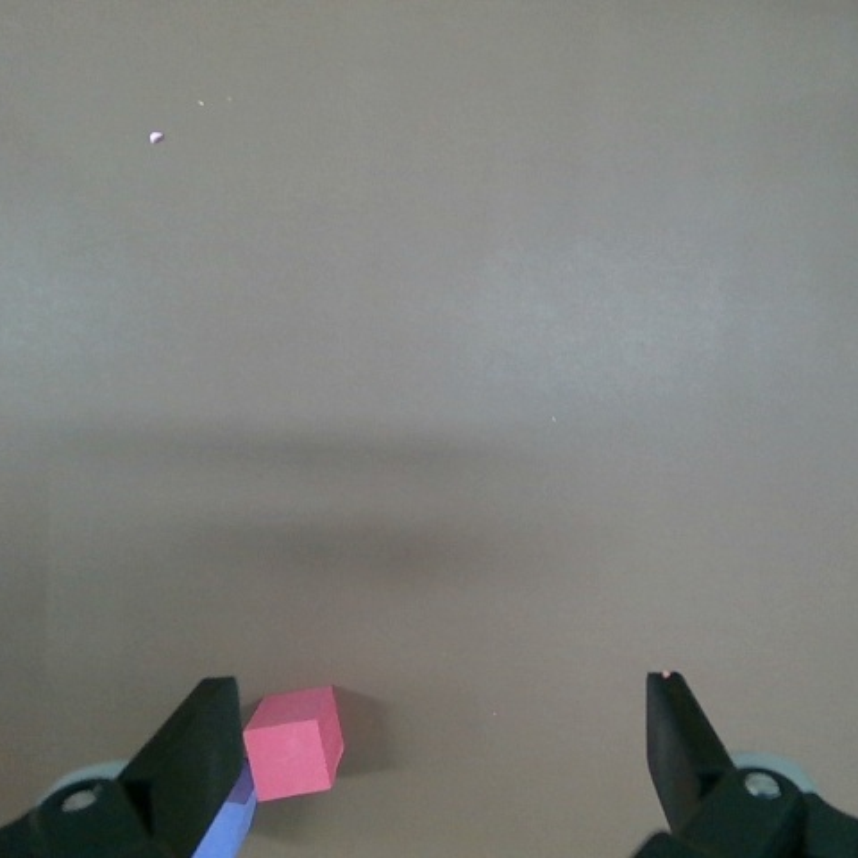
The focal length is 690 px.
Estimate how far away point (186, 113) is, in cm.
55.2
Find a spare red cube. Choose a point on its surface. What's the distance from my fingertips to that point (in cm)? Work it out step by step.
Where the fingertips would meet: pixel (444, 683), depth ~ 16.4 cm
Spare red cube: pixel (294, 744), depth ~ 53.3 cm
Ahead = object depth - fingertip depth = 53.3 - 16.4 = 36.9 cm
Right of the fingertips ~ -14.1 cm
Down from the fingertips ~ 18.2 cm
Total distance = sqrt(ahead**2 + right**2 + down**2) = sqrt(36.9**2 + (-14.1)**2 + 18.2**2) = 43.5 cm
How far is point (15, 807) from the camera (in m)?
0.601
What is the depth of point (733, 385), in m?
0.568
